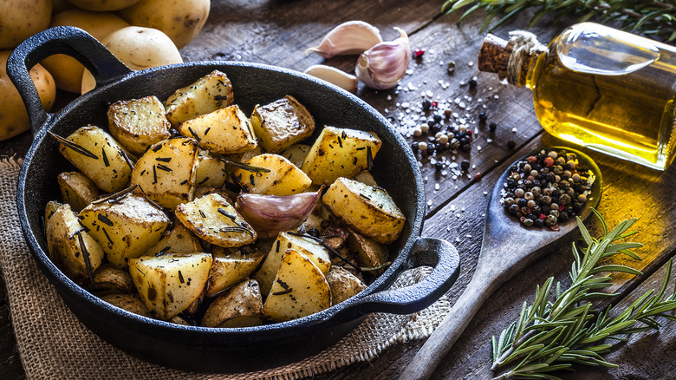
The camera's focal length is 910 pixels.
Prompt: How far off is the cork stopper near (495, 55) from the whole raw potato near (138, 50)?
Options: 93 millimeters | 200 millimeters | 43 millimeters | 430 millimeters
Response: 200 millimeters

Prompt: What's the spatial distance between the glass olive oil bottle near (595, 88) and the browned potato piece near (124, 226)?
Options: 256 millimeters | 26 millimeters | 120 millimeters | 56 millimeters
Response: 256 millimeters

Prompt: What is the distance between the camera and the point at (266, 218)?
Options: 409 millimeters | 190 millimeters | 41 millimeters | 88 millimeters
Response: 409 millimeters

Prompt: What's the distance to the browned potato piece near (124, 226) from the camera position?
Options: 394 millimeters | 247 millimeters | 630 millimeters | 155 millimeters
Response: 394 millimeters

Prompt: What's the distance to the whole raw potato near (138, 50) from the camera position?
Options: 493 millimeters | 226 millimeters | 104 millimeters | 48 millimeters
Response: 493 millimeters

